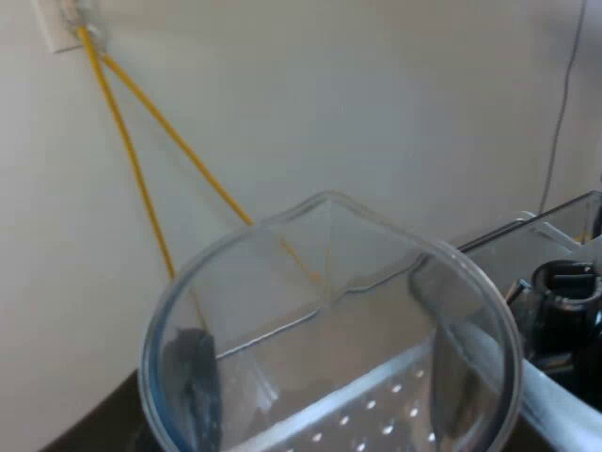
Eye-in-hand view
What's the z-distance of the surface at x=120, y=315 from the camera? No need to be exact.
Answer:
1069mm
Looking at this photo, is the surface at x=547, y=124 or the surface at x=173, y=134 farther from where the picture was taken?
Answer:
The surface at x=547, y=124
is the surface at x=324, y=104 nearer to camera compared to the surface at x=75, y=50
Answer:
No
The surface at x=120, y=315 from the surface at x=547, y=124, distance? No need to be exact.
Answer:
933mm
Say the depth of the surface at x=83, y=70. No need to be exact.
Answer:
837mm
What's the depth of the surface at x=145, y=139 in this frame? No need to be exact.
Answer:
928mm
